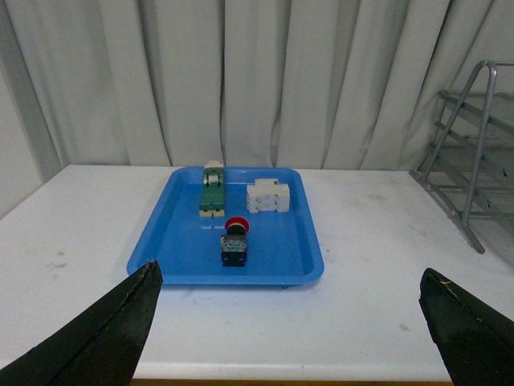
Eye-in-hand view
To bring the white component located at <268, 195> to the blue tray located at <181, 239>, is the motion to the right or to the left in the image?
left
Compared with 18 centimeters, is the white component located at <268, 195> wider? Write 1 for yes and 0 for no.
0
On the image's horizontal axis, does the rack located at <475, 160> fall left or right of the white component located at <268, 195>?
right
In the image, going from the blue tray located at <181, 239> to the rack located at <475, 160>, is the direction up or down?
up
